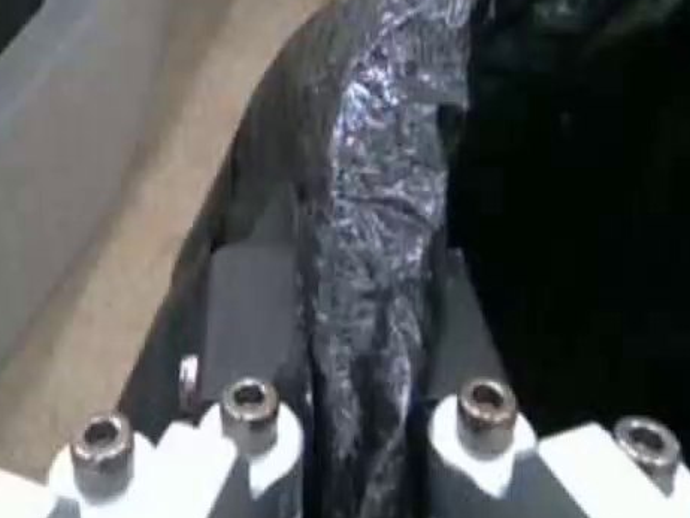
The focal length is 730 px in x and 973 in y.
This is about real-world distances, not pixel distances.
### need distance the spot at (468, 415) to the spot at (84, 254)
Answer in a sentence.
I'd say 66.8 cm.

### Need the farther of the spot at (468, 415) and the spot at (84, 254) from the camera. Answer in a sentence.
The spot at (84, 254) sits farther back.

### Can you tell how much farther the camera is from the spot at (150, 147) than from the spot at (308, 158)? Answer in a sentence.
The spot at (150, 147) is 69.4 cm farther back.

### So how far is the spot at (230, 278) from the spot at (150, 147)? Tell me briefly.
Estimated: 73.7 cm.

### From the spot at (308, 158), how far is the spot at (411, 147)? Tell me briefly.
~1.7 cm

### What's the depth of the spot at (230, 278) in this frame? Answer in a sentence.
I'd estimate 11.0 cm.

